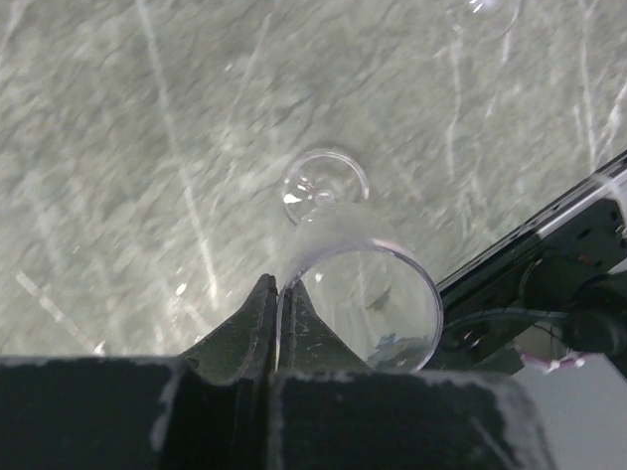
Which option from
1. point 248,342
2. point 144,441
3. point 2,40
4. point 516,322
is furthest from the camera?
point 516,322

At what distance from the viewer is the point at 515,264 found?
0.401m

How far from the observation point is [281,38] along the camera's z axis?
0.309 meters

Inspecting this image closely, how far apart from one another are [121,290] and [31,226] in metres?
0.078

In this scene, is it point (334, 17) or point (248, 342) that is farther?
point (334, 17)

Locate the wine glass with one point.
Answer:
(360, 298)

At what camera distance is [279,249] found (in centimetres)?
35.0

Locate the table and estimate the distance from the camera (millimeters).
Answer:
(81, 144), 294 millimeters

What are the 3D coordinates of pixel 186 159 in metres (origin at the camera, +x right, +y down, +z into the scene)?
(-0.094, -0.056, 0.314)

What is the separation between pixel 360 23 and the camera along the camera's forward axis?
320mm

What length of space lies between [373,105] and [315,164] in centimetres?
6.5

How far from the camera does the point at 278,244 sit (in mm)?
349

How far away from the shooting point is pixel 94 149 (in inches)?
11.70

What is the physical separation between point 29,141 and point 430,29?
0.305 m

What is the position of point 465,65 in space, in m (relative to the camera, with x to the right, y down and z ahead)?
(0.123, -0.138, 0.349)

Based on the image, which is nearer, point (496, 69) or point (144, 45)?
point (144, 45)

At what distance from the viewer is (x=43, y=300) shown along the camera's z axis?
315 millimetres

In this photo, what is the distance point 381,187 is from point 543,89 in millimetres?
166

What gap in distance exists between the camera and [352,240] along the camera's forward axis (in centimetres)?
15.7
